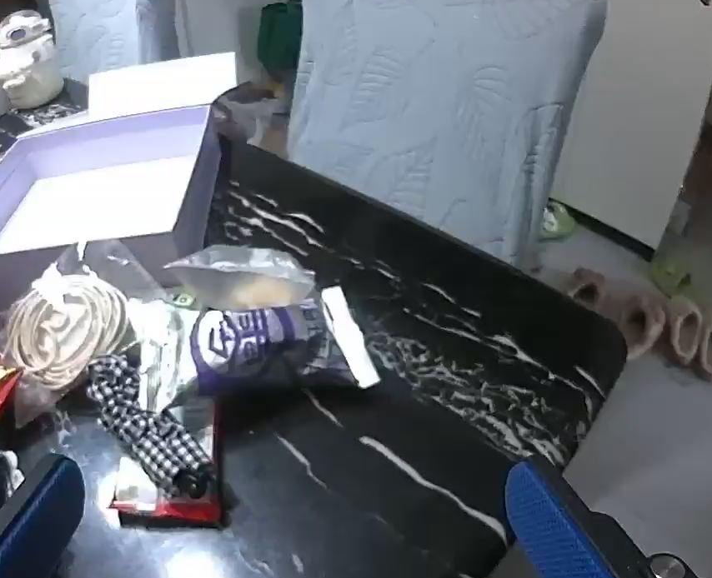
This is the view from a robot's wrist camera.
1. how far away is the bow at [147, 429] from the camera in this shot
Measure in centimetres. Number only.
23.0
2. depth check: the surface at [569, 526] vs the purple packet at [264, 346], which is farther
purple packet at [264, 346]
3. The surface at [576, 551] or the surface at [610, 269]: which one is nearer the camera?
surface at [576, 551]
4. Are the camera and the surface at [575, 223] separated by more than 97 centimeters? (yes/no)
yes
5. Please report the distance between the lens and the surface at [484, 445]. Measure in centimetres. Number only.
26.0
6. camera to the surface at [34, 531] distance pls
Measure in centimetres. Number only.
7.8
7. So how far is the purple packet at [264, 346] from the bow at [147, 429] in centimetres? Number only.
7.2
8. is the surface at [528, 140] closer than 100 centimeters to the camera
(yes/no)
yes
